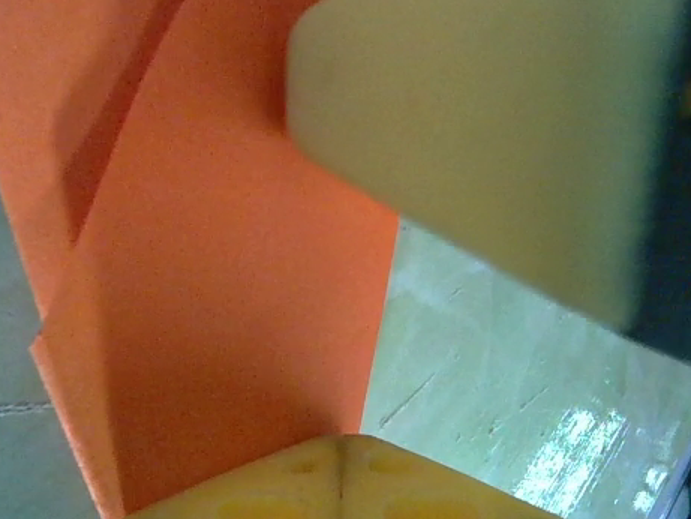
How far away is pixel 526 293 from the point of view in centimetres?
12.9

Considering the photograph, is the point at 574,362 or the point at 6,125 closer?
the point at 6,125

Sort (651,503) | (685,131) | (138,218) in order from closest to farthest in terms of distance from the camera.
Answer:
(685,131) < (138,218) < (651,503)

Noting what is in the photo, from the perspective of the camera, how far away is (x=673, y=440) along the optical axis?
0.778 ft

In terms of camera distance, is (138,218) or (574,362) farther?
(574,362)

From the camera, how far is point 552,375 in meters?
0.147

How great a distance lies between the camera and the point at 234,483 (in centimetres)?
7.4

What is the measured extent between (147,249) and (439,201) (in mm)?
33

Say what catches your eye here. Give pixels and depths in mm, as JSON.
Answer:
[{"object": "paper", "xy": [231, 263], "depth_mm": 71}]

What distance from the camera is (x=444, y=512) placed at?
7.1cm

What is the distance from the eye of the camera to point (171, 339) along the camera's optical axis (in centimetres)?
6.8

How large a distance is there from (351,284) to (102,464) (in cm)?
4.0

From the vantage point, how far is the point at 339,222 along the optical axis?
0.269ft

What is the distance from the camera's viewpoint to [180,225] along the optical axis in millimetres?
66

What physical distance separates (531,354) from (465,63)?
0.102m

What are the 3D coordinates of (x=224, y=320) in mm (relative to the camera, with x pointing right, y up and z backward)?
(-15, -7, -73)

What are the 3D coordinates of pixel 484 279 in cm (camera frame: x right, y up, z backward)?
(2.7, -0.4, -11.7)

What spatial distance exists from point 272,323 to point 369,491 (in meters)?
0.024
